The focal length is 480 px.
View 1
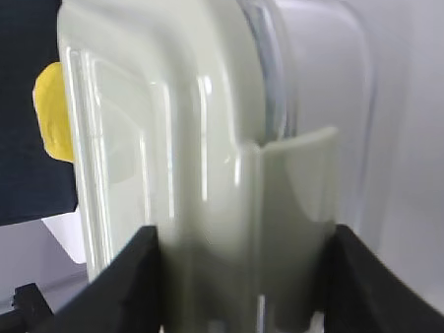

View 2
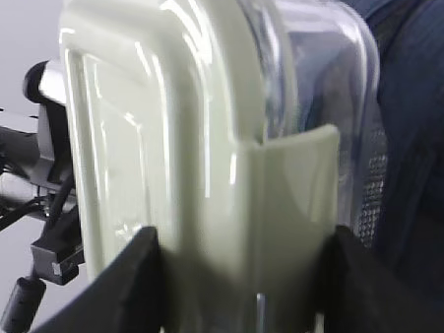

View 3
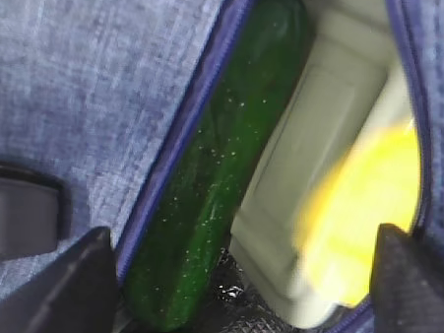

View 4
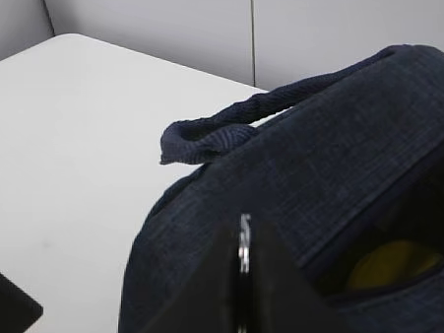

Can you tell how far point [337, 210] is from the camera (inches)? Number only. 7.0
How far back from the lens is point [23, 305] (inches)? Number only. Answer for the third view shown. 3.4
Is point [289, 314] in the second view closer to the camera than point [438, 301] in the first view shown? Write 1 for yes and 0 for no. 1
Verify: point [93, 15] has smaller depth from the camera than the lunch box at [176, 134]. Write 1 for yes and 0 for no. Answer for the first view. 0
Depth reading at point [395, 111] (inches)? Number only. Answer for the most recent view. 7.9
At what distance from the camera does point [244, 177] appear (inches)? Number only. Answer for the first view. 3.4
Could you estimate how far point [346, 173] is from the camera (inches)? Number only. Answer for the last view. 7.3
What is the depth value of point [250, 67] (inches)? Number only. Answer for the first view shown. 3.2
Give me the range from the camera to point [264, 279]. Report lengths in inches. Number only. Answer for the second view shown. 3.8
